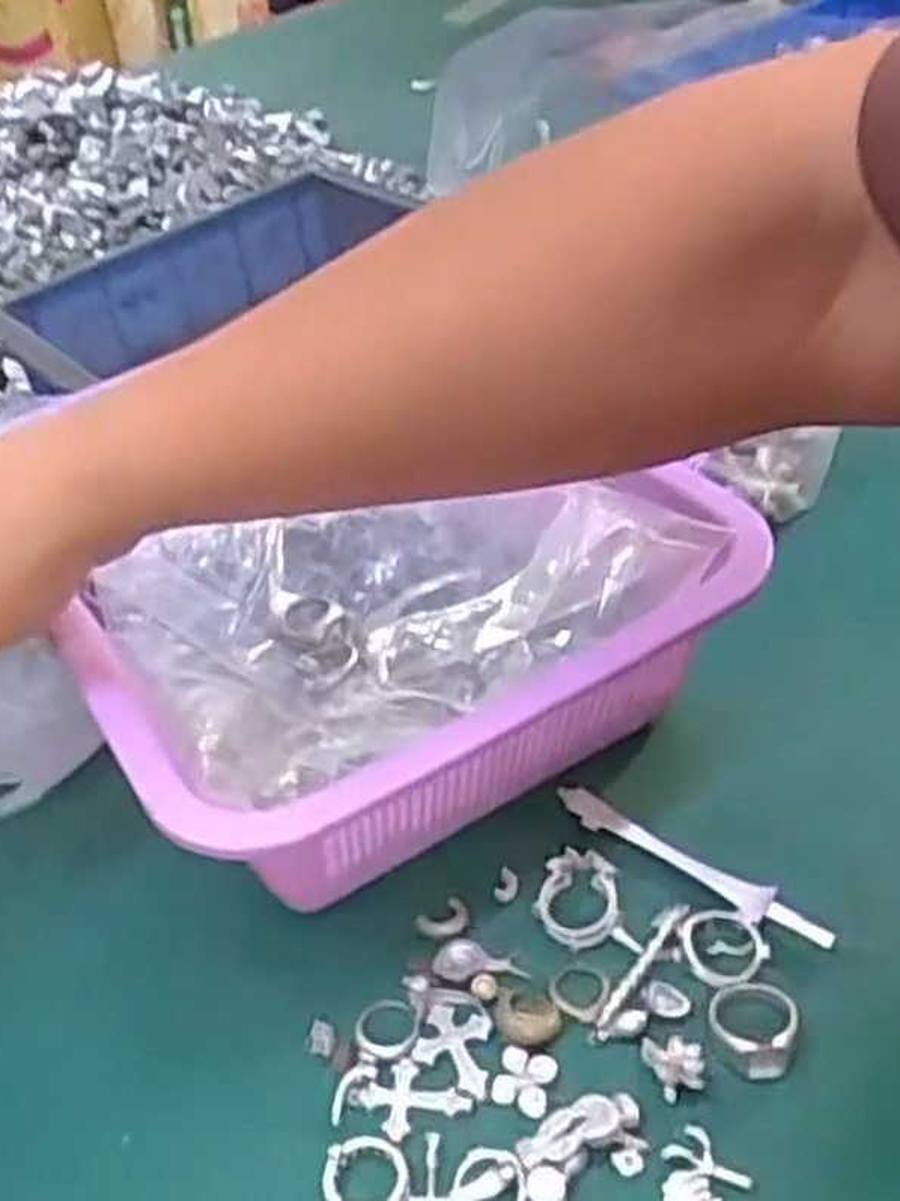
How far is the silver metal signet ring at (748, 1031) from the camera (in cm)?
34.0
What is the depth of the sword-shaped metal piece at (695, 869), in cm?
38.6
